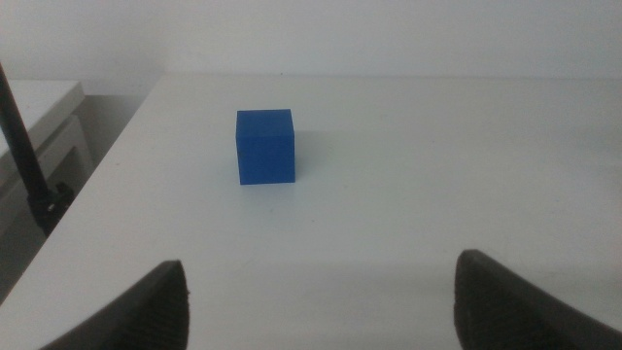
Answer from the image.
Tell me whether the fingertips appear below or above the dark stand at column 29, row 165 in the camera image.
below
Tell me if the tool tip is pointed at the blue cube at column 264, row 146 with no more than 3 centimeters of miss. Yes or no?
no
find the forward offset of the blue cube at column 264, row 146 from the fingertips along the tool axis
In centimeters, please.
26.3 centimeters
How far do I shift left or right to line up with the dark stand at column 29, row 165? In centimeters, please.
28.2 centimeters left
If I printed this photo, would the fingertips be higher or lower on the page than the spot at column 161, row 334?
higher
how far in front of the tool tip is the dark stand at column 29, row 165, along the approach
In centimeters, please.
31.5 centimeters
